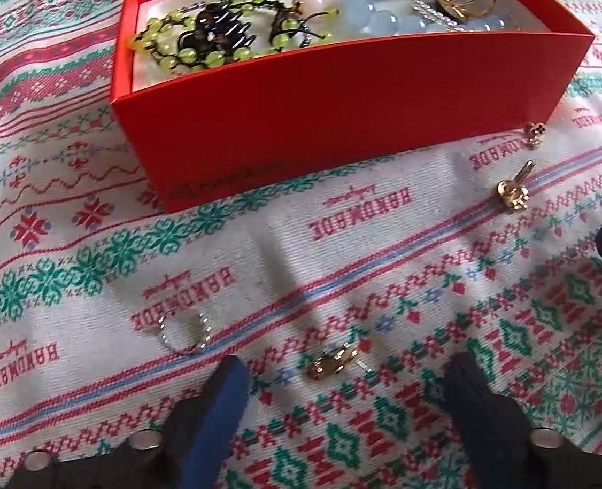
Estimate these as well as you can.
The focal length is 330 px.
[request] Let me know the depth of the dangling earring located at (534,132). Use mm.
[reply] 157 millimetres
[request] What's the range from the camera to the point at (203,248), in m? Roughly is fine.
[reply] 0.14 metres
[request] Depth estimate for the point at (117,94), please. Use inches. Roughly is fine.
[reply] 4 inches
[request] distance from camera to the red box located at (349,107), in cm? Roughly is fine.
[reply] 13 centimetres
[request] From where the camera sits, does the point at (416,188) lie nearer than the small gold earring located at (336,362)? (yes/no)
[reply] no
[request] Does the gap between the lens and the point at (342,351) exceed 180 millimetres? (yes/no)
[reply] no
